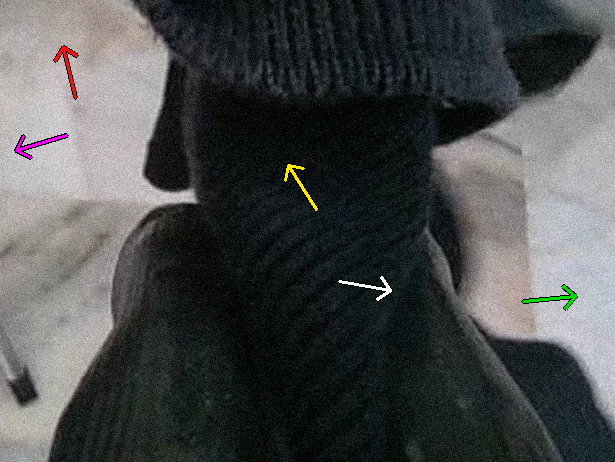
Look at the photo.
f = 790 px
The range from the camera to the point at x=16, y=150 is 40 in.
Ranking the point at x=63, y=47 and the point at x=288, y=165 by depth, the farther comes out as the point at x=63, y=47.
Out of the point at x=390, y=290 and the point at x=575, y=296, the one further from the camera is the point at x=575, y=296.
